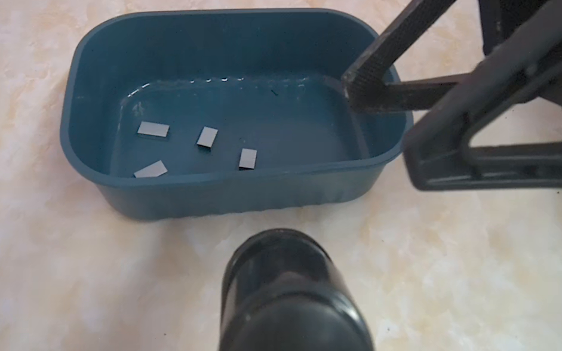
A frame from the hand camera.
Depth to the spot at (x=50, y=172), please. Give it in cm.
32.4
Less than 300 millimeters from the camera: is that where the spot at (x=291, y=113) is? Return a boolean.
false
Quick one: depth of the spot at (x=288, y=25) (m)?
0.362
